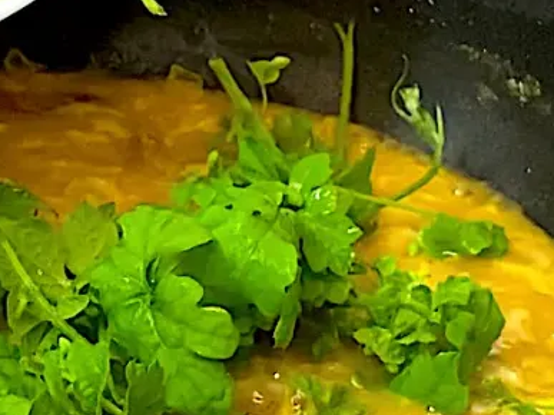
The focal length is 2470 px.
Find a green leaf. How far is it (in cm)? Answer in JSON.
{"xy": [430, 335], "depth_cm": 49.6}
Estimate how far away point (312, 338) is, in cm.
51.3
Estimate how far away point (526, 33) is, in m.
0.574
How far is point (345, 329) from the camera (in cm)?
51.1
